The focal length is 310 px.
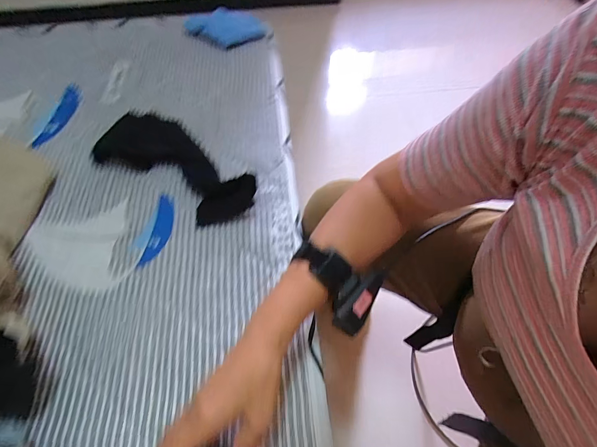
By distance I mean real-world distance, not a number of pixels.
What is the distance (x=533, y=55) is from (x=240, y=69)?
1.879 feet

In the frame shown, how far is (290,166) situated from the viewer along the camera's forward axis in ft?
1.595

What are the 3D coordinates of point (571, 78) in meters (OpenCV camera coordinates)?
(0.164, -0.087, 0.186)

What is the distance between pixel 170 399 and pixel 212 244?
18.3cm

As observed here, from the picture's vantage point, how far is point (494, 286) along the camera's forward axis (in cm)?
27.7

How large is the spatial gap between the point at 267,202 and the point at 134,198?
0.199 metres

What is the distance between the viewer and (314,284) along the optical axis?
0.968 ft

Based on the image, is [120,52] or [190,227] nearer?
[190,227]

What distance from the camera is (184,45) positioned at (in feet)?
2.222

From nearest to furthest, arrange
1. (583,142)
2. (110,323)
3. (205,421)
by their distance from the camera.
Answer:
(583,142)
(205,421)
(110,323)

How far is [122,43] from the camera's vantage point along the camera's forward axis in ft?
2.221

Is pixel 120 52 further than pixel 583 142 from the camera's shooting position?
Yes

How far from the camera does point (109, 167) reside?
488 mm

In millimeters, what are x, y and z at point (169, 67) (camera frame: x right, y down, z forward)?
(-256, -310, 620)

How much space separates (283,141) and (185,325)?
0.318 m

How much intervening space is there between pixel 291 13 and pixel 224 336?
212.4cm

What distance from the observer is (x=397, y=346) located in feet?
2.357

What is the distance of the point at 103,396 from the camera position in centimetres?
32.9

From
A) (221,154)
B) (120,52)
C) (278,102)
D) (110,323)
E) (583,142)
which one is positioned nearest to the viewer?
(583,142)

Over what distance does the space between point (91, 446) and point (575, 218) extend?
1.488ft

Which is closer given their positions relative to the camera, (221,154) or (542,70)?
(542,70)

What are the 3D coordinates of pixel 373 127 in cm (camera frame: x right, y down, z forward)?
(40.7, -52.2, 168.7)

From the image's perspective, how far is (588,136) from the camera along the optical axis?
18.3 centimetres
